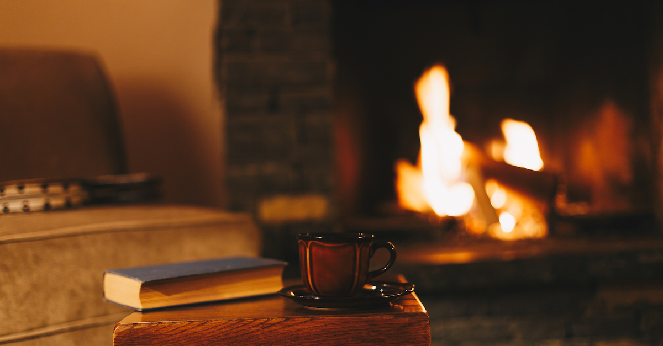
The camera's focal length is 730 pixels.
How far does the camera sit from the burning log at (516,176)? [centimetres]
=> Looks like 183.1 centimetres.
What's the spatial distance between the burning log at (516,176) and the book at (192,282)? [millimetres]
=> My estimate is 1187 millimetres.
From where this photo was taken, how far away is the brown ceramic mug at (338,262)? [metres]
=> Estimated at 0.775 metres.
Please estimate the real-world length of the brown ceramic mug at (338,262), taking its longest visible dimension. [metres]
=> 0.103 metres end to end.
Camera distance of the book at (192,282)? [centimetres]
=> I'd say 82.9 centimetres.
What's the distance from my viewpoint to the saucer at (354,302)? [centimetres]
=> Close to 76.9 centimetres.
